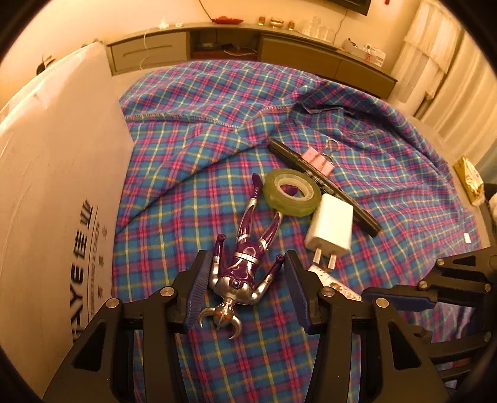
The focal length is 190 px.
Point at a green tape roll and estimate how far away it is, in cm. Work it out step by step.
Location: (278, 200)
Edge pixels: (265, 181), (318, 204)
Size in pixels = √((318 - 265)² + (204 - 181)²) = 58 px
True size ≈ 4.5 cm
Distance = focal length × true size / size in pixels = 190 × 4.5 / 58 = 14.7 cm
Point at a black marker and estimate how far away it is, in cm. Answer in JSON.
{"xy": [365, 220], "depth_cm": 14.1}
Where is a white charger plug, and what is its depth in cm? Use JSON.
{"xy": [328, 237], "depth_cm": 12.0}
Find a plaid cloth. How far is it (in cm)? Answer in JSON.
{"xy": [202, 122], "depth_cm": 19.3}
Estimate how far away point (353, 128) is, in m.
0.22
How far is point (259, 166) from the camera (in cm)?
17.3
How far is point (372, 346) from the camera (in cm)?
4.6
